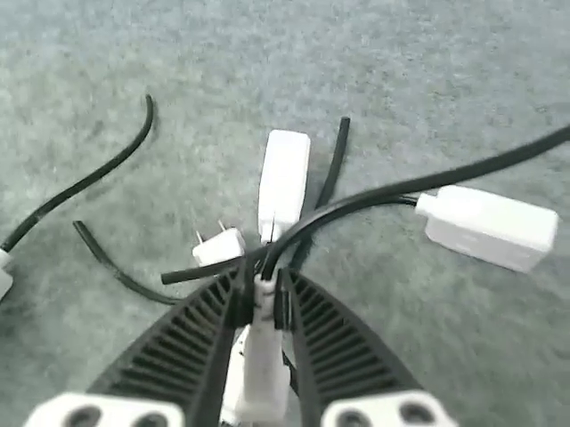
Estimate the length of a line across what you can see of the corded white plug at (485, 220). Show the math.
Physical span ≈ 3.2 cm
Endpoints: (475, 257), (493, 194)
Span in pixels = √((493 − 475)² + (257 − 194)²) = 66 px
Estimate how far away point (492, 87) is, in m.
0.256
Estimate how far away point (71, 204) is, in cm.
21.8
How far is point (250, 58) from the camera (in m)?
0.276
